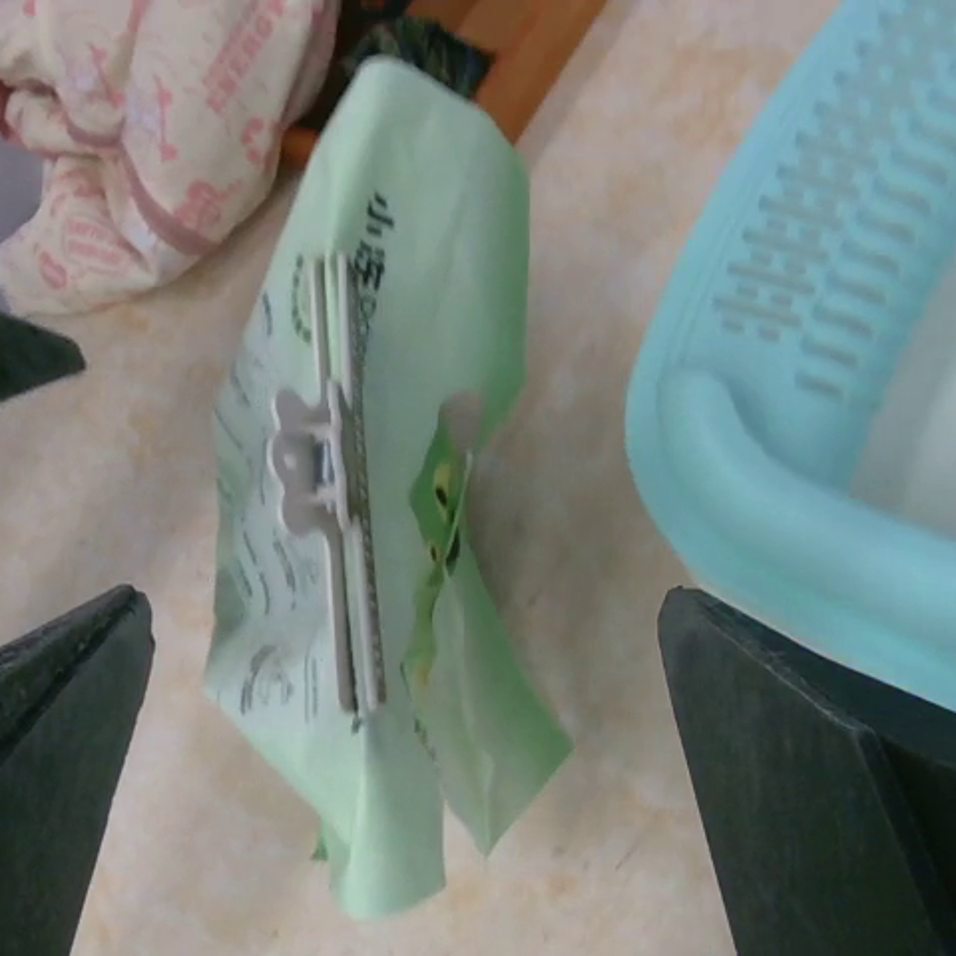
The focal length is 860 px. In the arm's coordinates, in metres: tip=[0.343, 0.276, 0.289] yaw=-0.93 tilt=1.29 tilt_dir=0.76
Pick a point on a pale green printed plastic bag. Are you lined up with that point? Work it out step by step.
Pale green printed plastic bag: at (365, 678)
Where the gripper would land if it went straight down: (663, 750)
Offset right in the picture: about -0.061 m
Offset up in the picture: about 0.009 m
Picture right, in the arm's axes = (cos(yaw), sin(yaw)) = (cos(-0.93), sin(-0.93)) = (0.598, -0.802)
Picture up, in the arm's axes = (-sin(yaw), cos(yaw)) = (0.802, 0.598)
Move = offset right * picture right + offset up * picture up = -0.061 * (0.598, -0.802) + 0.009 * (0.802, 0.598) = (-0.029, 0.054) m
Goal = tip + move = (0.343, 0.276) + (-0.029, 0.054) = (0.314, 0.330) m
Distance to move = sqrt((-0.029)^2 + 0.054^2) = 0.061 m
Lined up (within 0.02 m)? 0.061 >= 0.02, so no
